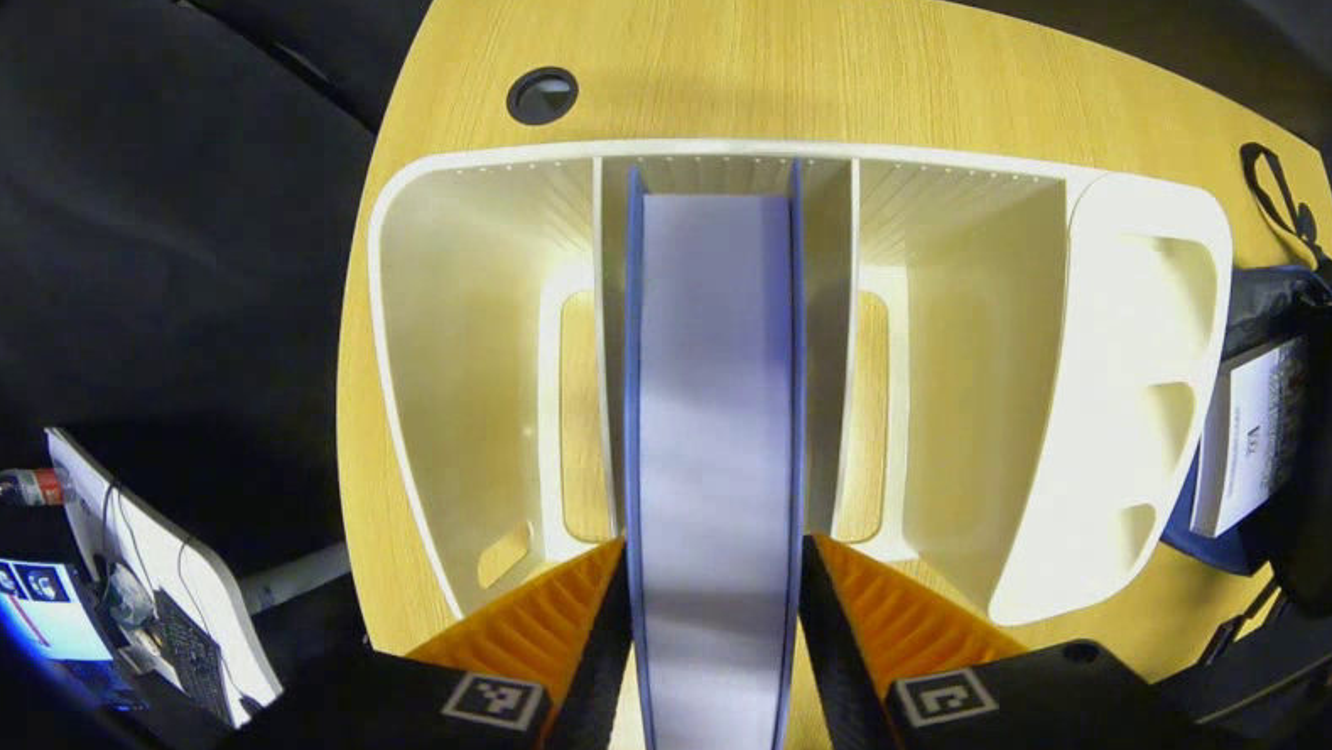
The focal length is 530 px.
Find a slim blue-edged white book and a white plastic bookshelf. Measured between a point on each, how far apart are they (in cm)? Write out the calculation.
Slim blue-edged white book: at (716, 472), depth ≈ 12.7 cm
White plastic bookshelf: at (1135, 387), depth ≈ 17.8 cm
Gap in the image plane ≈ 17.7 cm
Depth gap = 17.8 - 12.7 = 5.1 cm
Distance = sqrt(gap in the image plane^2 + depth gap^2) = sqrt(17.7^2 + 5.1^2) = 18.4 cm
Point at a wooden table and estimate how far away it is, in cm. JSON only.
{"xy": [747, 51], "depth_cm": 35.3}
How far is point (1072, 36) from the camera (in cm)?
35.9
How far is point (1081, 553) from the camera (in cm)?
18.4
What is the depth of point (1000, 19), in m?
0.360
